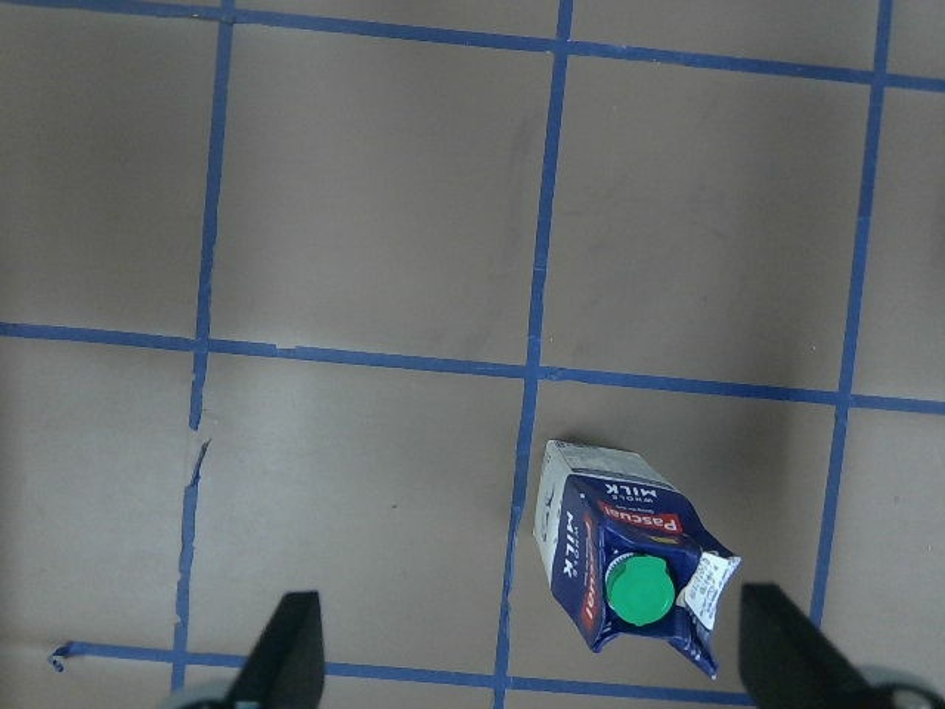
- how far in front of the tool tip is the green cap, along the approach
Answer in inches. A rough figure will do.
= 6
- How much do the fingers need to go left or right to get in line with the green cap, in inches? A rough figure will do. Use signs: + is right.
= 3
